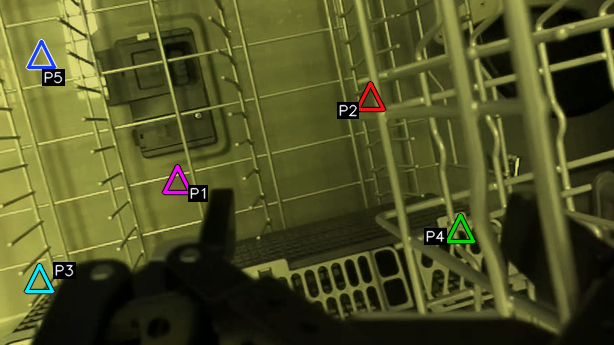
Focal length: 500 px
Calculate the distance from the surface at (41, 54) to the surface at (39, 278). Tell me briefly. The distance separating the surface at (41, 54) and the surface at (39, 278) is roughly 26.5 centimetres.
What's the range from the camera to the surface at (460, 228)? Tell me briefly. From where the picture was taken, the surface at (460, 228) is about 47.3 centimetres away.
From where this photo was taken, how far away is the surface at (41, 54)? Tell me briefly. From the viewpoint of this photo, the surface at (41, 54) is 55.6 centimetres away.
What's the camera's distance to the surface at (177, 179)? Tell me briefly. The surface at (177, 179) is at a depth of 59.9 centimetres.
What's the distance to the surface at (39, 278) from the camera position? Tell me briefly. The surface at (39, 278) lies at roughly 57.9 centimetres from the camera.
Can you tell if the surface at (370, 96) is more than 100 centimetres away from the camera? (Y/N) N
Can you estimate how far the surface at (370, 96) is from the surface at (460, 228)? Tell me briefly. The distance from the surface at (460, 228) to the surface at (370, 96) is 22.6 centimetres.
